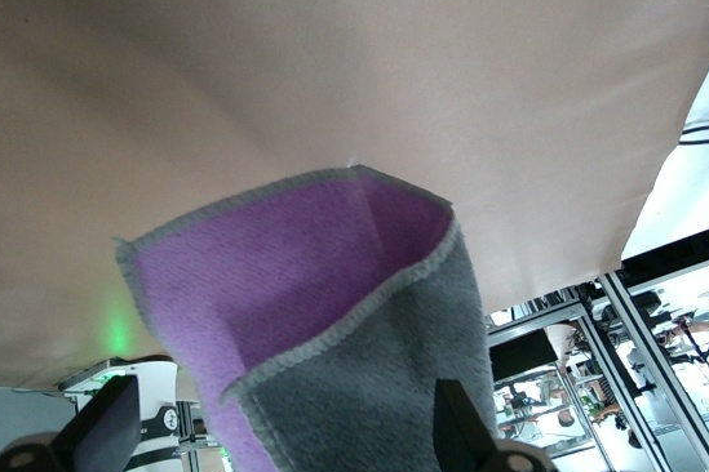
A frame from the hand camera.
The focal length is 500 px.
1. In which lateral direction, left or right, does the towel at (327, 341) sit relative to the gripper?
right
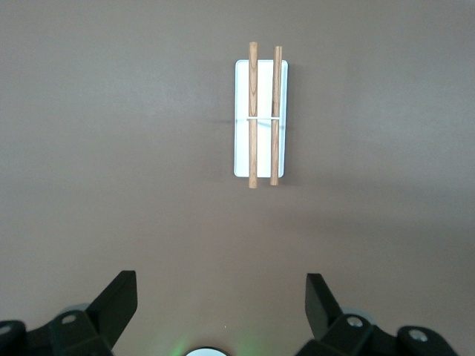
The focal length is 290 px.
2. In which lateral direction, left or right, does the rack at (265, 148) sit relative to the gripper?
right
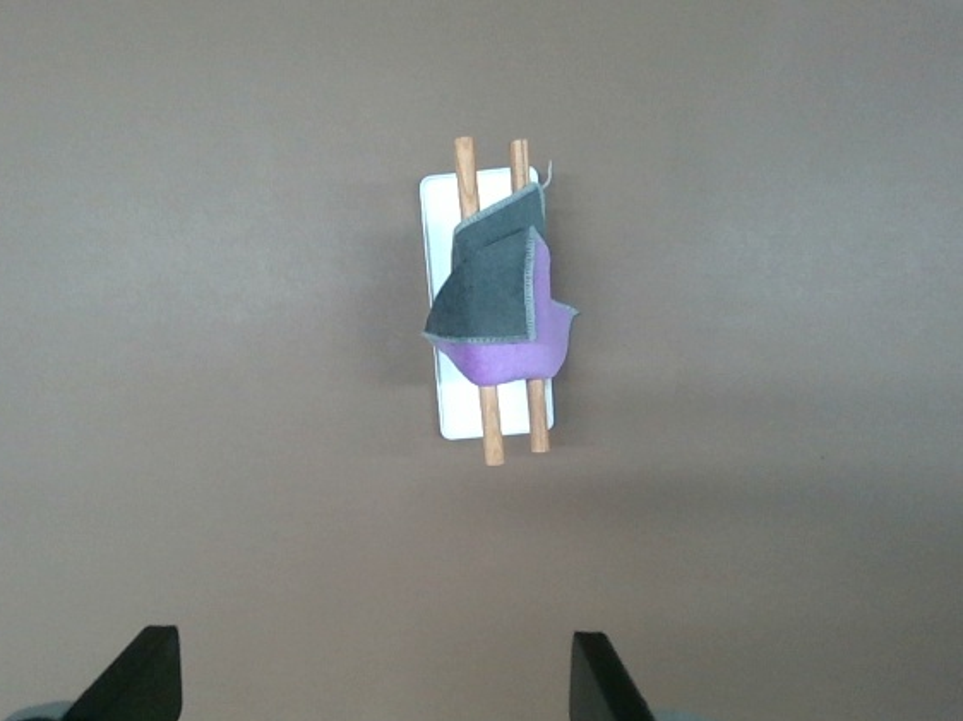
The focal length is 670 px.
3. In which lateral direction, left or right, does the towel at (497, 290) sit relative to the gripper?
right
